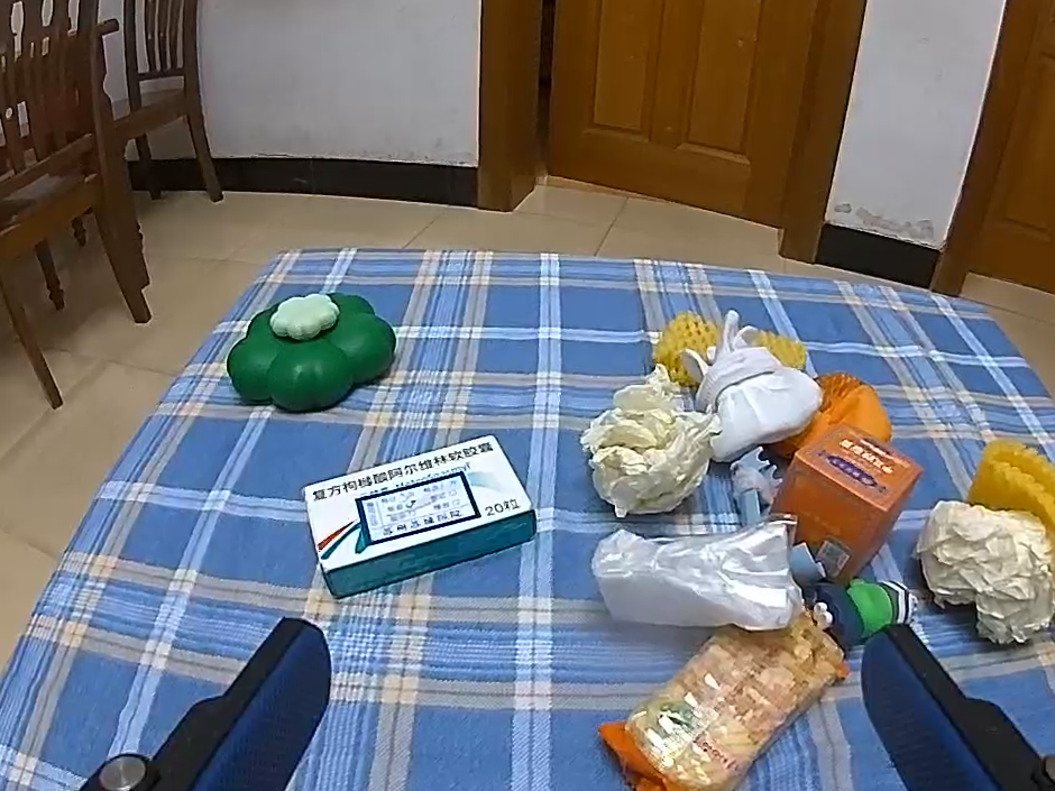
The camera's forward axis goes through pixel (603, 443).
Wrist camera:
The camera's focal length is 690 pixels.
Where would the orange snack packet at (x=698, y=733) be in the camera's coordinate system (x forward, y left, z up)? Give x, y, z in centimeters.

(20.1, -3.1, -9.3)

